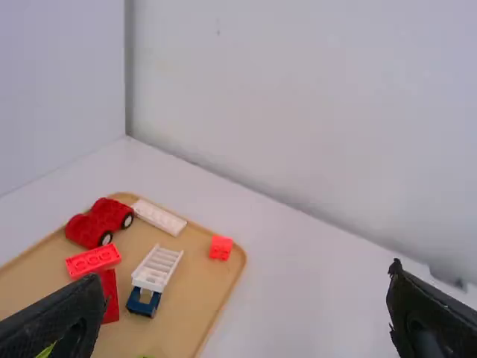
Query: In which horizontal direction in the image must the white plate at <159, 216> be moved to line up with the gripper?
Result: Right.
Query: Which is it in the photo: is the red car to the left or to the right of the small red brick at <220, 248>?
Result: Left.
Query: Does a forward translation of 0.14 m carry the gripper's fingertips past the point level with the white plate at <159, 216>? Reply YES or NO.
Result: NO.
